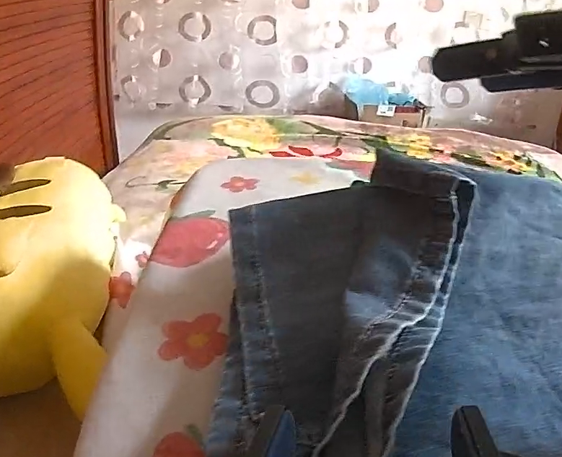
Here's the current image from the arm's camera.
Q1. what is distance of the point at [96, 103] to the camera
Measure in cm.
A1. 113.3 cm

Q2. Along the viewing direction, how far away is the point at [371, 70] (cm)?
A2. 204.3 cm

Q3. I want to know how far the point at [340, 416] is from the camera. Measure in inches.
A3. 6.0 in

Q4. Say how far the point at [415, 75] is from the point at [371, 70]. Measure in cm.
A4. 21.8 cm

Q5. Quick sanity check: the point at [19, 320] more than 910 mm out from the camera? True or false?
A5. false

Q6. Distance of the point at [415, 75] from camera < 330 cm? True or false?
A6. true

